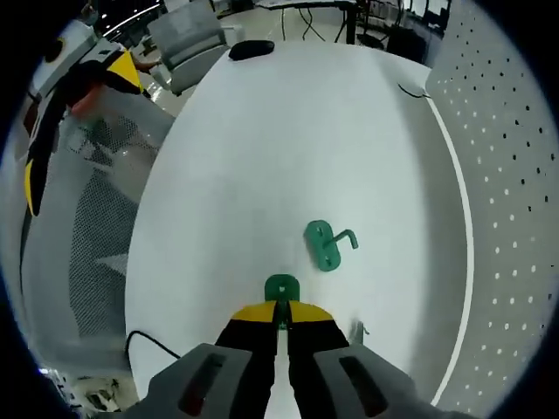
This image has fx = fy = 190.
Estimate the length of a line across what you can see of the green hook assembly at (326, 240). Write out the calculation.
Real span ~ 3.8 cm
Opposite edges: (308, 224), (340, 254)
Span in pixels = sqrt((340 - 308)**2 + (254 - 224)**2) = 44 px
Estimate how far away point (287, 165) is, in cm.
18.4
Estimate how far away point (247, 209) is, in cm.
17.5
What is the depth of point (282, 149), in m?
0.190
